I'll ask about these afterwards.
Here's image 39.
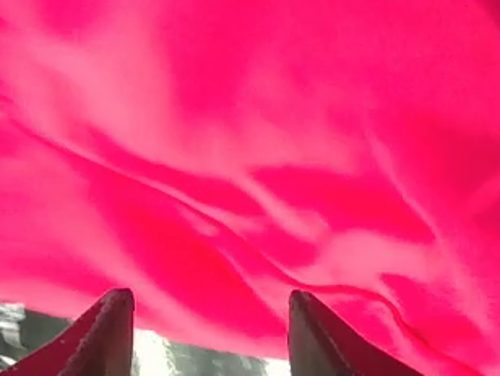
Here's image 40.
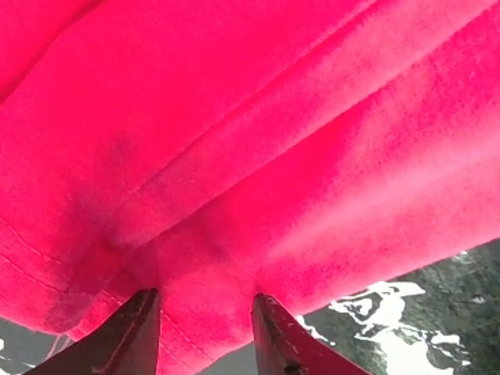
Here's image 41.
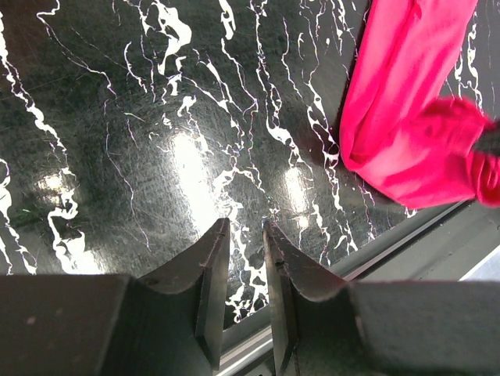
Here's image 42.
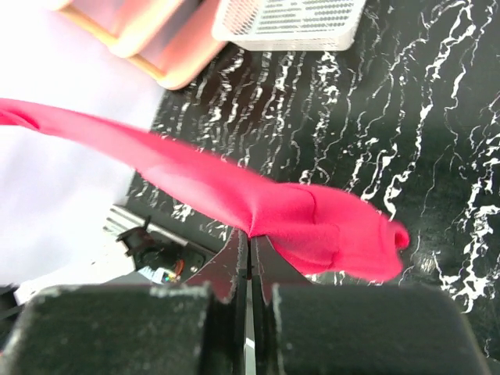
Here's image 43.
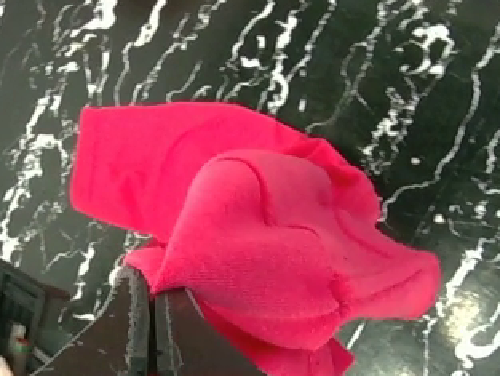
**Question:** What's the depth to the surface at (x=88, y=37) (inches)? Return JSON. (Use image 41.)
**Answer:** {"result_in": 9.0}

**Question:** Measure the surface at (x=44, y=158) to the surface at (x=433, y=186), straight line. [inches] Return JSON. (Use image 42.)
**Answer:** {"result_in": 33.8}

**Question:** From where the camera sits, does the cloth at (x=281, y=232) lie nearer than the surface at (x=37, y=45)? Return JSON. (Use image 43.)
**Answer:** {"result": true}

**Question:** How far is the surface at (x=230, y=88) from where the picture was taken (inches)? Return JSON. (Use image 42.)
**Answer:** {"result_in": 31.4}

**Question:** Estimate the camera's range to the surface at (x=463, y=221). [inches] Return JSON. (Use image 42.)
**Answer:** {"result_in": 19.0}

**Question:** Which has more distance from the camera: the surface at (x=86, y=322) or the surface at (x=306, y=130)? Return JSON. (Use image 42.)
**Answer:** {"result": "surface at (x=306, y=130)"}

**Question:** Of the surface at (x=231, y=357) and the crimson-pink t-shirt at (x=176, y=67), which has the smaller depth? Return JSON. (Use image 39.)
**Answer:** {"result": "crimson-pink t-shirt at (x=176, y=67)"}

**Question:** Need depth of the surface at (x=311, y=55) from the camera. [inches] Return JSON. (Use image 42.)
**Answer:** {"result_in": 27.3}

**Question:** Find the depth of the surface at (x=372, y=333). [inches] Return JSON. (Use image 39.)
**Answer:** {"result_in": 8.2}

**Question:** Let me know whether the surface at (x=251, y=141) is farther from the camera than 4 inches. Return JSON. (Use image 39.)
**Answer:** {"result": true}

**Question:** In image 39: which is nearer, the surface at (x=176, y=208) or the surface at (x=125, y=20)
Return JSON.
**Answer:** {"result": "surface at (x=125, y=20)"}

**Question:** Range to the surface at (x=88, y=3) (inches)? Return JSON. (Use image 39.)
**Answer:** {"result_in": 6.8}

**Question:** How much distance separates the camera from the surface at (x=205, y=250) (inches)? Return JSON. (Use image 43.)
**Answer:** {"result_in": 6.4}

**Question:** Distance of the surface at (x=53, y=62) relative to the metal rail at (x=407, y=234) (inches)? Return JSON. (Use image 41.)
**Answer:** {"result_in": 18.7}

